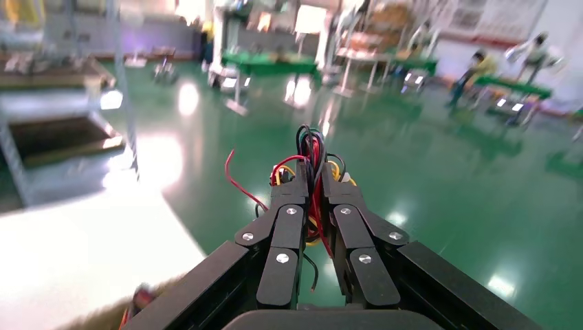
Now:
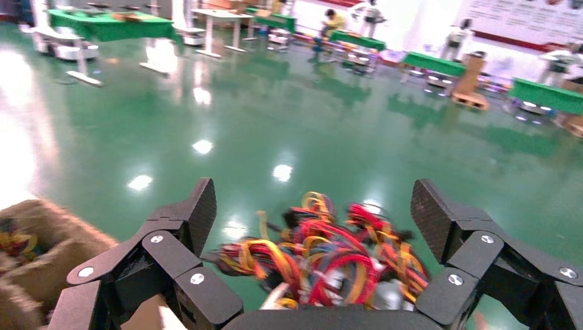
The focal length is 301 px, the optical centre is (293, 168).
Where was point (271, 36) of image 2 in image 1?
[406, 79]
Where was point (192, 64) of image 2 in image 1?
[325, 101]
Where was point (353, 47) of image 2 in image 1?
[503, 94]
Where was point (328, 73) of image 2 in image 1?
[467, 120]
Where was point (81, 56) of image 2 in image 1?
[235, 88]
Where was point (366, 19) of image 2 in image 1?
[527, 62]
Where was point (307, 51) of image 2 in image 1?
[444, 96]
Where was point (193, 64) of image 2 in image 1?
[326, 101]
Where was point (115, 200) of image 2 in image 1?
[240, 227]
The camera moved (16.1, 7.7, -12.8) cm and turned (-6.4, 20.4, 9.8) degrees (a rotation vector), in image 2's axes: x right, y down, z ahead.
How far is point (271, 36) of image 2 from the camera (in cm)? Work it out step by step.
Same point in image 1: (406, 79)
Lens distortion: small
Corrected for the turn = (406, 79) rotated by (6.4, -20.4, -9.8) degrees = (277, 38)
Shift in x = 277 − 271 = 6 px, too small to triangulate
Depth ≈ 625.7 cm
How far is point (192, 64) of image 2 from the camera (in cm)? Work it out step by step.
Same point in image 1: (325, 101)
Lens distortion: small
Corrected for the turn = (325, 101) rotated by (6.4, -20.4, -9.8) degrees = (200, 66)
Shift in x = 200 − 192 = 8 px, too small to triangulate
Depth ≈ 399.0 cm
